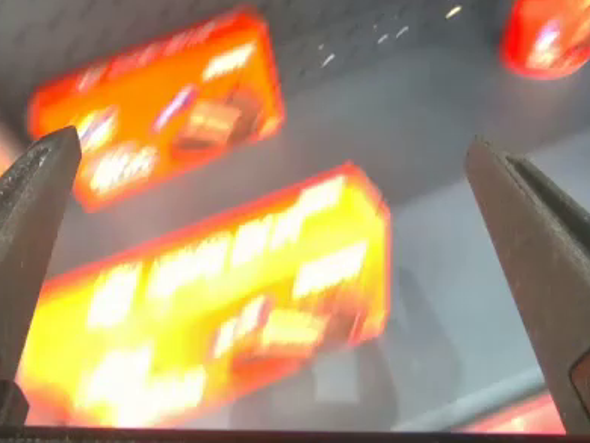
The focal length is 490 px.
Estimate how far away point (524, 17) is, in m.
0.37
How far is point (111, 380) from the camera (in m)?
0.24
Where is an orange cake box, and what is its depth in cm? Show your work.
Location: (174, 102)
Edges: (135, 49), (186, 170)
Size in the image = √((186 − 135)² + (170 − 49)²) = 131 px
Real size ≈ 10.5 cm
Distance from the camera = focal length × real size ÷ size in the image = 490 × 10.5 ÷ 131 = 39.3 cm
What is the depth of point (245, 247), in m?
0.23
